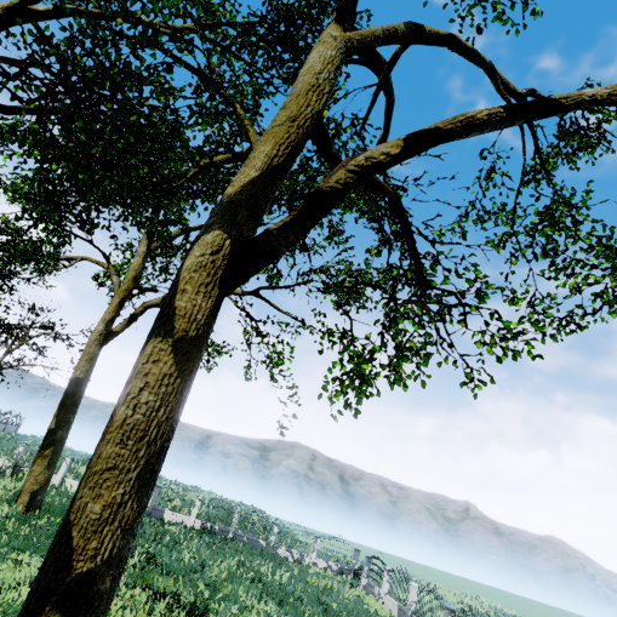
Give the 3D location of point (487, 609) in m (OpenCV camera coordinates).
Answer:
(15.72, 26.35, 35.41)

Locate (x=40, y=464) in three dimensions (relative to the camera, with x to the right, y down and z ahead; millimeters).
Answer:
(-13523, 7836, 19372)

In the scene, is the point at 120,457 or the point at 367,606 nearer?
the point at 120,457

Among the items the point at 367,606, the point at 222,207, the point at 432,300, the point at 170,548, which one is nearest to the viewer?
the point at 222,207

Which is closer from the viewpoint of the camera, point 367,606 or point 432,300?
point 432,300

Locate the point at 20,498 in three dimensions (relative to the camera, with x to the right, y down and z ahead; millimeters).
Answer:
(-14107, 9249, 18785)

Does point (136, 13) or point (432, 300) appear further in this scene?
point (432, 300)

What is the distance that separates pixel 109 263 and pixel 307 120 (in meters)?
24.2

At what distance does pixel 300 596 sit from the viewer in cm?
1938

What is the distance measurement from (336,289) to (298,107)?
788 inches

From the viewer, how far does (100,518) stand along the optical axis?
4.14m

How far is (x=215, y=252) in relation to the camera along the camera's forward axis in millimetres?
5185

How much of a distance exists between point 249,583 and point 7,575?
35.8 feet

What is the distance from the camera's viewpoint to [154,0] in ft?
29.2

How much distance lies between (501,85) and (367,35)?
6.49m

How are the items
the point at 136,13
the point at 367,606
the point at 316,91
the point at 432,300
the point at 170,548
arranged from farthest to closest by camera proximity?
the point at 367,606
the point at 170,548
the point at 432,300
the point at 136,13
the point at 316,91

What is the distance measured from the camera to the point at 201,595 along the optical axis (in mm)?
15926

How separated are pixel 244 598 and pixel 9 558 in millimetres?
9197

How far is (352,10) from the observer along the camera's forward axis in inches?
369

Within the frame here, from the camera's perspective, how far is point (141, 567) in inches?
608

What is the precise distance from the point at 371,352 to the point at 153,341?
6.98 metres

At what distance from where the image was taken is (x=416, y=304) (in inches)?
354

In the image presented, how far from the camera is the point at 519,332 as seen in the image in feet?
34.4
